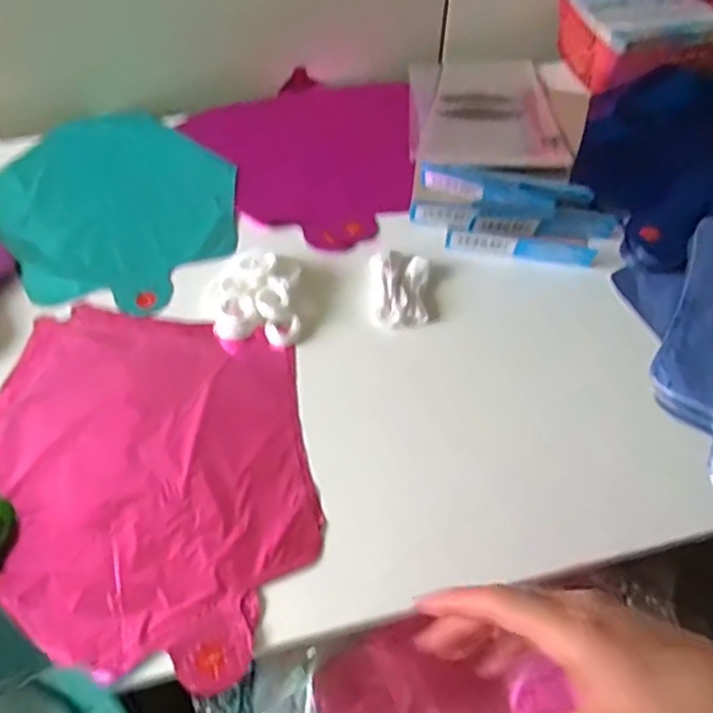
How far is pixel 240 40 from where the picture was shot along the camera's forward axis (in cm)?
67.9

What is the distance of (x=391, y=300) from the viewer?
1.575ft

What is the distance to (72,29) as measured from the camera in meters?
0.670

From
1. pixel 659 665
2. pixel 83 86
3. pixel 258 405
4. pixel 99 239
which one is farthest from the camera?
pixel 83 86

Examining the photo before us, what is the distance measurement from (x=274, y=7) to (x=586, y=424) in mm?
596

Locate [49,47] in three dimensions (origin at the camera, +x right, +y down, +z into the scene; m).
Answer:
(-0.319, -0.322, 0.670)

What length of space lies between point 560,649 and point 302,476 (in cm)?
19.0

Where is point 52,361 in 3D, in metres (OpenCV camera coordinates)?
(-0.219, 0.003, 0.464)

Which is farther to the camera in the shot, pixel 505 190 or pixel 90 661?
pixel 505 190

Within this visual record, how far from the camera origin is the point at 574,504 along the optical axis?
2.791 feet

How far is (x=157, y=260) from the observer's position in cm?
52.0

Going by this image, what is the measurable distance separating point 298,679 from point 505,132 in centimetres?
48.6

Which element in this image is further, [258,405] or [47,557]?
[258,405]

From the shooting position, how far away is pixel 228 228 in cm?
54.1

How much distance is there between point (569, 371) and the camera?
789 mm

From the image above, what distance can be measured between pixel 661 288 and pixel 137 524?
1.393ft

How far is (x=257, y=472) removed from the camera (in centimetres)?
41.4

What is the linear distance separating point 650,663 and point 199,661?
22.8 cm

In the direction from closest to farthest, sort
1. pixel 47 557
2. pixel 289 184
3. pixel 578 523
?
pixel 47 557
pixel 289 184
pixel 578 523

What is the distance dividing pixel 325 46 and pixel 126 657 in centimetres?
58.2

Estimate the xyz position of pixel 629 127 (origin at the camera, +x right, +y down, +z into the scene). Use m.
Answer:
(0.269, -0.226, 0.635)

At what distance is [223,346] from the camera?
0.473 metres
